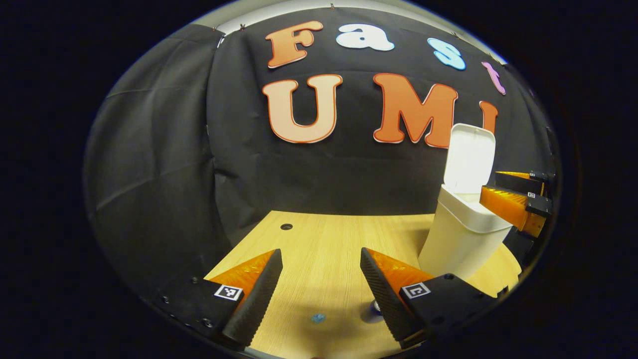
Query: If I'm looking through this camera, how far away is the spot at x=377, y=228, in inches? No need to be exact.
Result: 25in.
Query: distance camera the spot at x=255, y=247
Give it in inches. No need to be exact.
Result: 21in.
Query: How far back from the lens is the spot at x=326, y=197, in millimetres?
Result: 741mm.
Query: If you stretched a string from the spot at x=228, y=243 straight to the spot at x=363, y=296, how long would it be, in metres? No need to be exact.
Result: 0.63m.
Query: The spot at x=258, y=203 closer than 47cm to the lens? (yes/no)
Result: No.
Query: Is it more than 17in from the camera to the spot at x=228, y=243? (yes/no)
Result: Yes.
